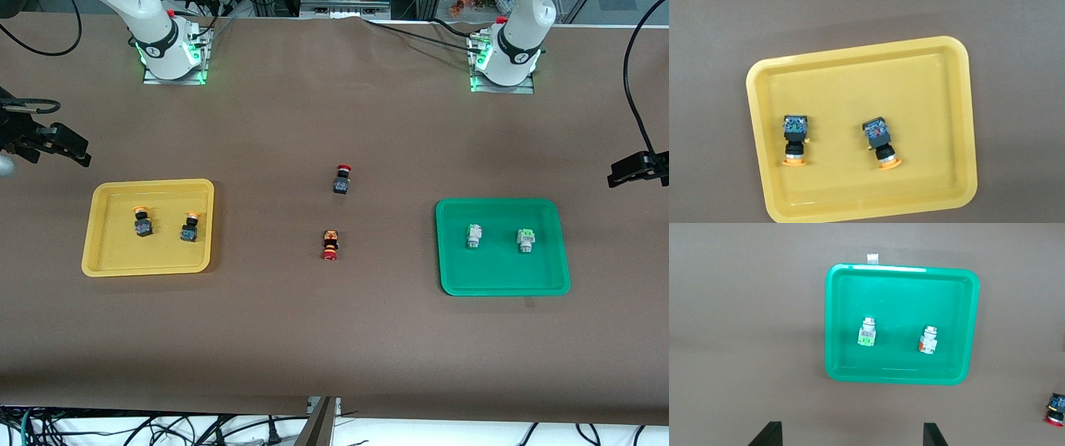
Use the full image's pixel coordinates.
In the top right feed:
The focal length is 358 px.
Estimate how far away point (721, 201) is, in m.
0.598
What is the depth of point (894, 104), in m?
0.565
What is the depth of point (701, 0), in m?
0.552
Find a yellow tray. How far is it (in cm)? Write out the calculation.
Pixel: (930, 88)
Opposite edges: (756, 145), (973, 119)
Size in the image = √((973 − 756)² + (145 − 119)²) = 219 px
Physical size ≈ 33.7 cm
Distance from the camera = focal length × physical size / size in the image = 358 × 33.7 / 219 = 55.1 cm
